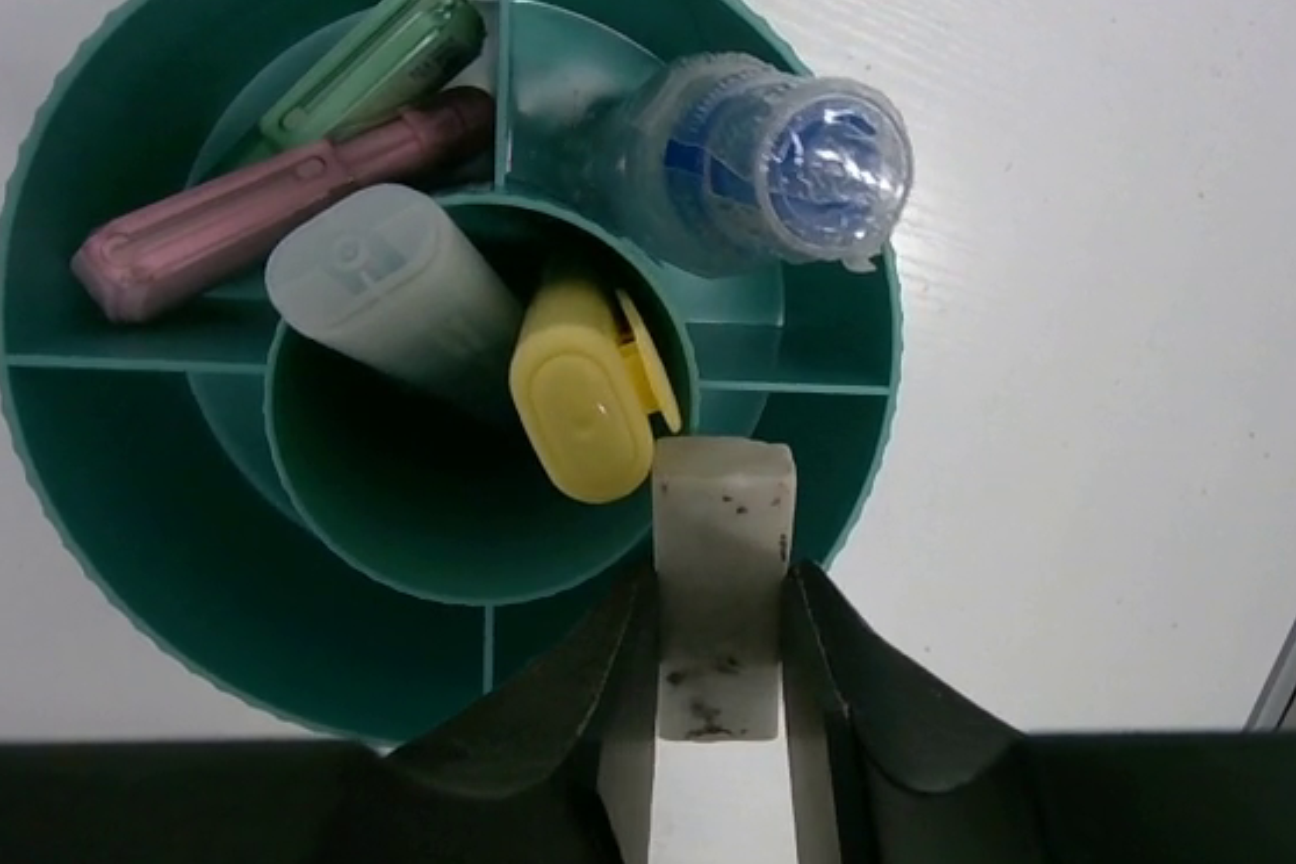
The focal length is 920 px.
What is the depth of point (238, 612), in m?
0.17
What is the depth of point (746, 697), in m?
0.14
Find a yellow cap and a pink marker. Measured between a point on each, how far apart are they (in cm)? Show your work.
Yellow cap: at (591, 384), depth ≈ 11.0 cm
Pink marker: at (182, 245), depth ≈ 15.7 cm
Difference across the image ≈ 8.3 cm
Depth difference = 15.7 - 11.0 = 4.7 cm
Total distance = √(difference across the image² + depth difference²) = √(8.3² + 4.7²) = 9.5 cm
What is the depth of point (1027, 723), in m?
0.33
